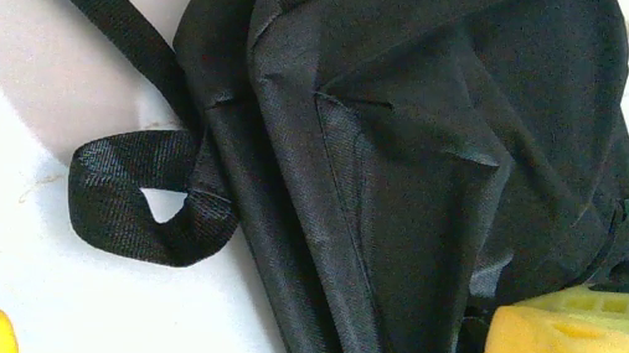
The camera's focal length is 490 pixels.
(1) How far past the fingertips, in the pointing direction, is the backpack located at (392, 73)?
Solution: 12.2 centimeters
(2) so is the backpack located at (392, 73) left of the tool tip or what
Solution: no
